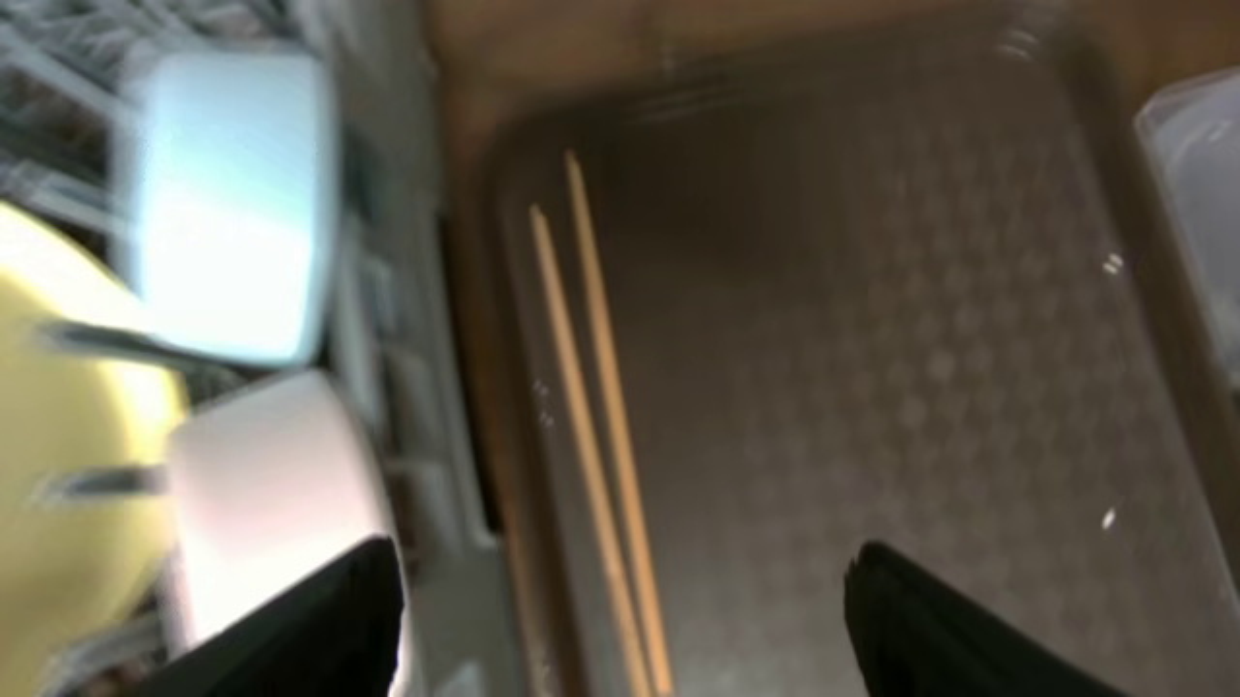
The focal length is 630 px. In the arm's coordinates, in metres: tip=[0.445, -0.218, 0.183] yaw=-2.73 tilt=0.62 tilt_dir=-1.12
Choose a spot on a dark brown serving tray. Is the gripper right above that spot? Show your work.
Dark brown serving tray: at (919, 376)
Where the gripper would land: (633, 494)
Error right in the picture ≈ 0.125 m
Error up in the picture ≈ 0.052 m
Picture right, in the arm's axes = (cos(yaw), sin(yaw)) = (cos(-2.73), sin(-2.73)) = (-0.916, -0.400)
Picture up, in the arm's axes = (-sin(yaw), cos(yaw)) = (0.400, -0.916)
Move = error right * picture right + error up * picture up = 0.125 * (-0.916, -0.400) + 0.052 * (0.400, -0.916) = (-0.094, -0.098) m
Goal = tip + move = (0.445, -0.218) + (-0.094, -0.098) = (0.351, -0.316) m
Length of the move = sqrt((-0.094)^2 + (-0.098)^2) = 0.136 m
Lined up (within 0.02 m)? 0.136 >= 0.02, so no
